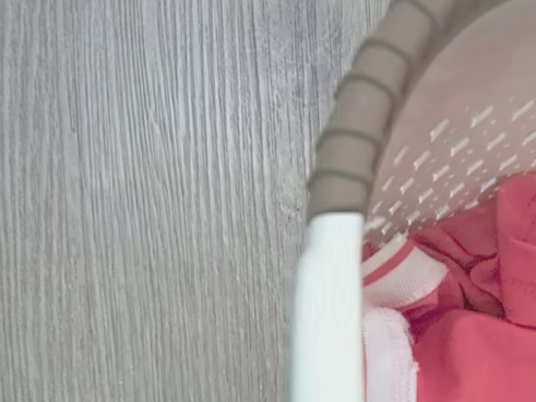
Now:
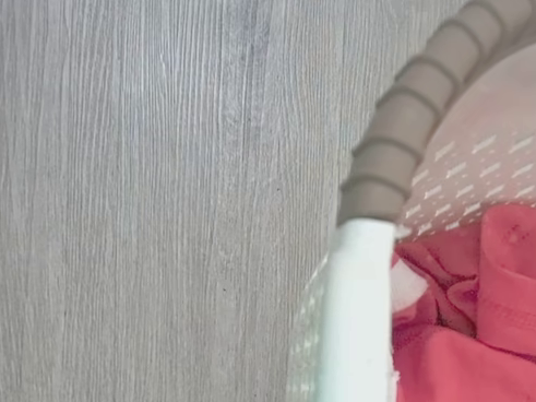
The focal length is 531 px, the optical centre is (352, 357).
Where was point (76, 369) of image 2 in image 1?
out of view
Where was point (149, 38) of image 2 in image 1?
[125, 85]
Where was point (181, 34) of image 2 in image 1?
[184, 67]
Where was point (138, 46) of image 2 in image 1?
[107, 102]
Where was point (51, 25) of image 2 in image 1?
out of view
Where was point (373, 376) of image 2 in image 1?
moved
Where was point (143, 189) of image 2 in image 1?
[142, 364]
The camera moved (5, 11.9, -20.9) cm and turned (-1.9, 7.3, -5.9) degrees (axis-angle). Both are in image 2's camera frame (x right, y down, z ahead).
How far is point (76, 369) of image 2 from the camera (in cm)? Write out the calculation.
Same point in image 1: out of view, so can't triangulate
Depth by eye: about 41.1 cm
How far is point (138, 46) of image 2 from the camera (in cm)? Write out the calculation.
Same point in image 1: (107, 102)
Lens distortion: small
With the camera's turn undone = (107, 102) rotated by (1.9, -7.3, 5.9) degrees = (46, 32)
Parallax in x = 46 - 138 = -92 px
Pixels from centre = 46 - 352 = -306 px
Depth = (focal length * move right - pixels from centre * move ahead) / parallax = (531 * 5 - (-306) * (-20.9)) / (-92) = (2655 - 6395.4) / (-92) = -3740.4 / (-92) = 40.7 cm
